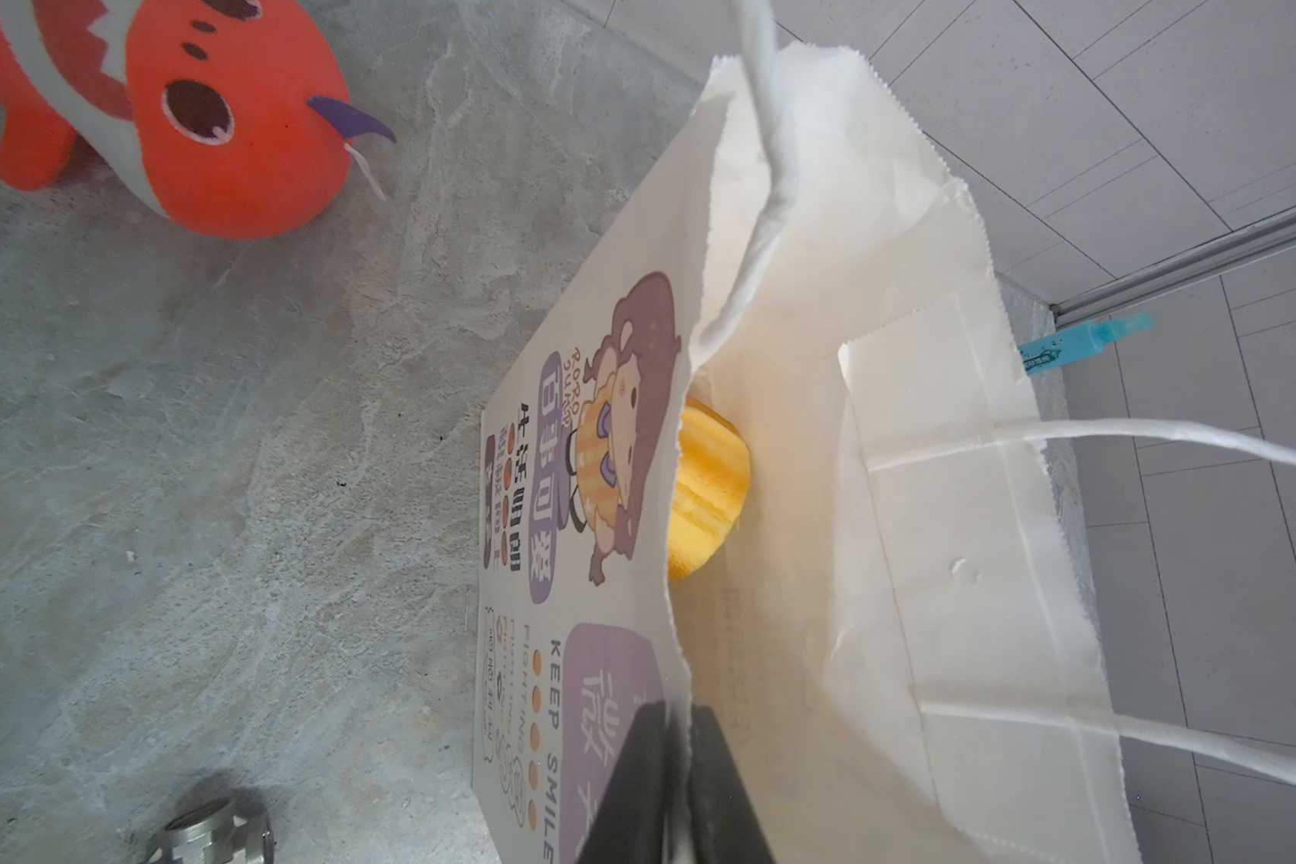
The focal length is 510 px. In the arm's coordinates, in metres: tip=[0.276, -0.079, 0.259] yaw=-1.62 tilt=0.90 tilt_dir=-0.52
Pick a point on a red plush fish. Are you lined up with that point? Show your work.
Red plush fish: pixel (156, 54)
Spot straight below the gripper: (594, 699)
Error right in the picture: about -0.158 m
Error up in the picture: about 0.227 m
Picture right, in the arm's axes = (cos(yaw), sin(yaw)) = (cos(-1.62), sin(-1.62)) = (-0.049, -0.999)
Picture up, in the arm's axes = (-sin(yaw), cos(yaw)) = (0.999, -0.049)
Move = error right * picture right + error up * picture up = -0.158 * (-0.049, -0.999) + 0.227 * (0.999, -0.049) = (0.235, 0.147) m
New position = tip + move = (0.276, -0.079) + (0.235, 0.147) = (0.511, 0.068) m
Distance to move = sqrt(0.235^2 + 0.147^2) = 0.277 m
Lined up (within 0.02 m)? 0.277 >= 0.02, so no
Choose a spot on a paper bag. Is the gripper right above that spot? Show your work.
Paper bag: pixel (888, 584)
Spot straight below the gripper: (594, 699)
Error right in the picture: about 0.135 m
Error up in the picture: about 0.027 m
Picture right, in the arm's axes = (cos(yaw), sin(yaw)) = (cos(-1.62), sin(-1.62)) = (-0.049, -0.999)
Picture up, in the arm's axes = (-sin(yaw), cos(yaw)) = (0.999, -0.049)
Move = error right * picture right + error up * picture up = 0.135 * (-0.049, -0.999) + 0.027 * (0.999, -0.049) = (0.020, -0.136) m
New position = tip + move = (0.276, -0.079) + (0.020, -0.136) = (0.296, -0.215) m
Distance to move = sqrt(0.020^2 + (-0.136)^2) = 0.137 m
Lined up (within 0.02 m)? 0.137 >= 0.02, so no
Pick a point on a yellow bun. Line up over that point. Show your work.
Yellow bun: pixel (714, 472)
Spot straight below the gripper: (594, 699)
Error right in the picture: about 0.099 m
Error up in the picture: about 0.081 m
Picture right, in the arm's axes = (cos(yaw), sin(yaw)) = (cos(-1.62), sin(-1.62)) = (-0.049, -0.999)
Picture up, in the arm's axes = (-sin(yaw), cos(yaw)) = (0.999, -0.049)
Move = error right * picture right + error up * picture up = 0.099 * (-0.049, -0.999) + 0.081 * (0.999, -0.049) = (0.076, -0.103) m
New position = tip + move = (0.276, -0.079) + (0.076, -0.103) = (0.352, -0.182) m
Distance to move = sqrt(0.076^2 + (-0.103)^2) = 0.128 m
Lined up before the move (within 0.02 m)? 0.128 >= 0.02, so no
